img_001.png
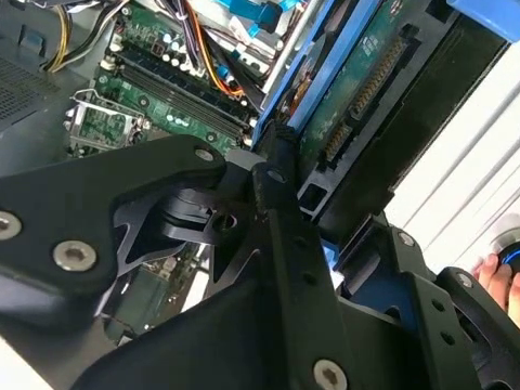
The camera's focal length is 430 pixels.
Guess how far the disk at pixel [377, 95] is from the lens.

11.5 cm

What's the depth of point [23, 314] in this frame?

6.5 cm

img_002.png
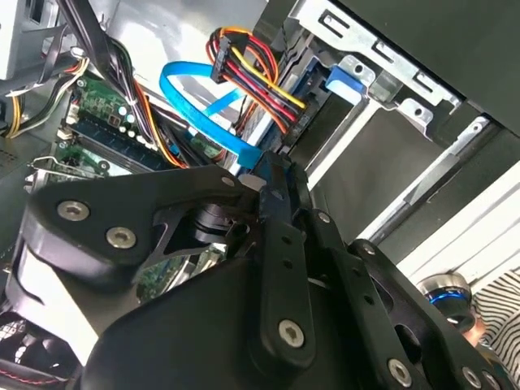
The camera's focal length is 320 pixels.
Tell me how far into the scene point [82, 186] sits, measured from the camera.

7.8 cm

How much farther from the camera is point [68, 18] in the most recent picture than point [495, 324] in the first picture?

7.8 cm

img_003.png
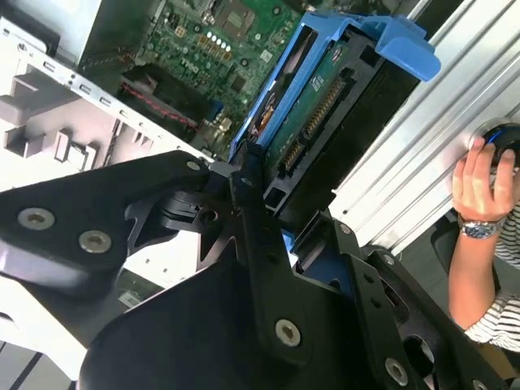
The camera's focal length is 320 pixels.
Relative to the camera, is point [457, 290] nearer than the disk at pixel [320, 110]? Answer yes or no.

No

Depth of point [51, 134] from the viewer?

52.3 cm

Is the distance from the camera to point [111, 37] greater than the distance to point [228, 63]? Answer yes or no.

No

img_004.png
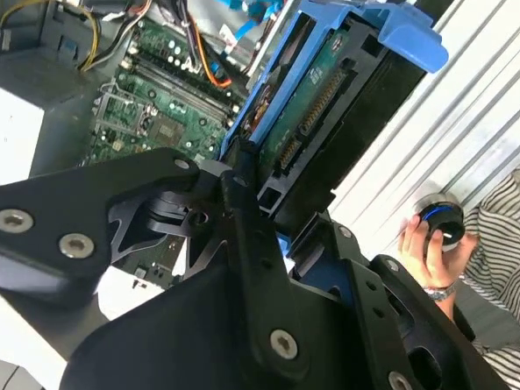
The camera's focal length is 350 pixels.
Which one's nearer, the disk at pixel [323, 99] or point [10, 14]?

The disk at pixel [323, 99]

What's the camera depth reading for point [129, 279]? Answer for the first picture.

46.0 cm

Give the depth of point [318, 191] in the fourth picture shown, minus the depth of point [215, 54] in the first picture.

-22.5 cm

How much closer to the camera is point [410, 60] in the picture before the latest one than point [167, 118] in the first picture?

33.8 cm

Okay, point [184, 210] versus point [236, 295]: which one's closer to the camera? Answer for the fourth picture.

Point [236, 295]

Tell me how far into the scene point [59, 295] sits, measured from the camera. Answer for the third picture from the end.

6.7 cm

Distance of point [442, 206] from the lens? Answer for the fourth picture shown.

50.4 cm

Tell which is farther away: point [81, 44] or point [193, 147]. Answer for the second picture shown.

Point [193, 147]

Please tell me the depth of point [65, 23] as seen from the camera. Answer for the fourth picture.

42.5 cm

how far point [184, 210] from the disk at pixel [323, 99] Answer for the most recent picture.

6.0 cm

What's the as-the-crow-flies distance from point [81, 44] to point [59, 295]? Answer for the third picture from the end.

19.0 cm

